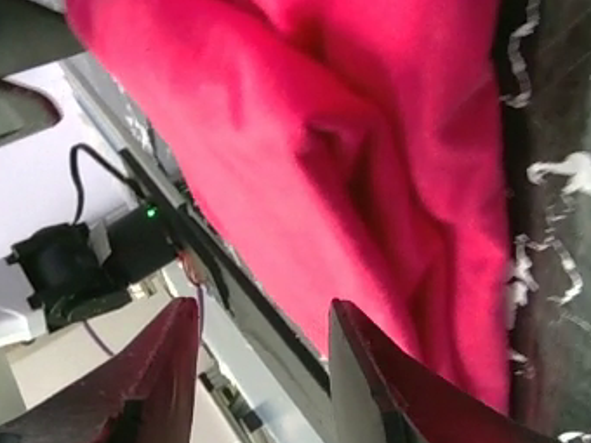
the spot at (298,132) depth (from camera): 13.6 cm
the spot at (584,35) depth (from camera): 11.4 cm
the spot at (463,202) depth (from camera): 15.4 cm
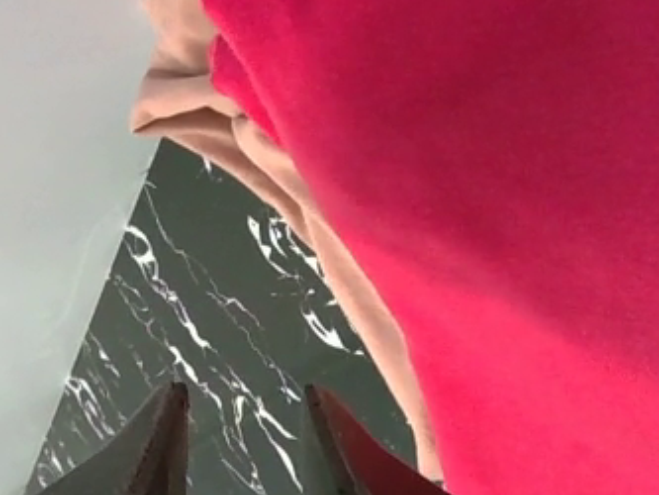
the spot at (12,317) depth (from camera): 47.1 cm
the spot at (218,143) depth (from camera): 26.8 cm
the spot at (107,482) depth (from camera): 9.4 cm
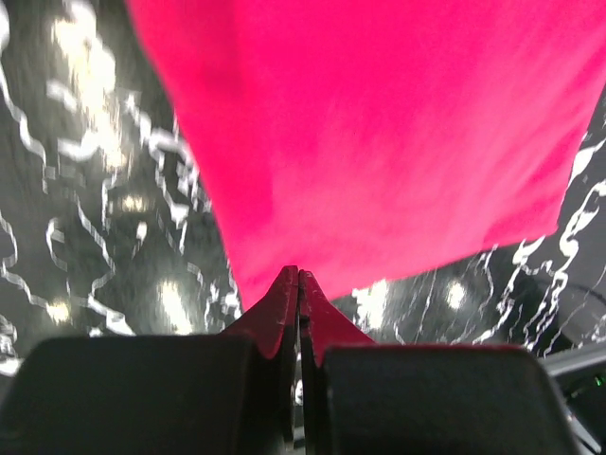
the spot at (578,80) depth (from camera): 17.0 cm
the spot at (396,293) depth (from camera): 26.6 cm
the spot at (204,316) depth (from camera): 23.0 cm
